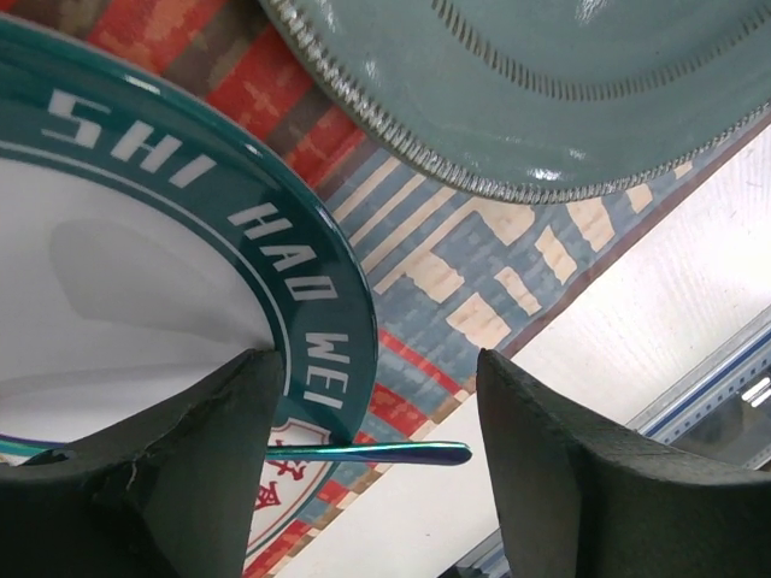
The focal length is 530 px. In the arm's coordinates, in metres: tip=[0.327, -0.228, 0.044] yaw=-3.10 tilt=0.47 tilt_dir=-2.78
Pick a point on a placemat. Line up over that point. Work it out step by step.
Placemat: at (476, 264)
Going straight down, the gripper lands at: (373, 357)
Error right in the picture ≈ 0.049 m
Error up in the picture ≈ 0.002 m
Picture right, in the arm's axes = (cos(yaw), sin(yaw)) = (cos(-3.10), sin(-3.10)) = (-0.999, -0.042)
Picture up, in the arm's axes = (-sin(yaw), cos(yaw)) = (0.042, -0.999)
Move = error right × picture right + error up × picture up = 0.049 × (-0.999, -0.042) + 0.002 × (0.042, -0.999) = (-0.049, -0.004) m
Target = tip + move = (0.327, -0.228) + (-0.049, -0.004) = (0.278, -0.232) m
Distance to move = √((-0.049)² + (-0.004)²) = 0.049 m
Lined up before moving (within 0.02 m)? 0.049 ≥ 0.02, so no
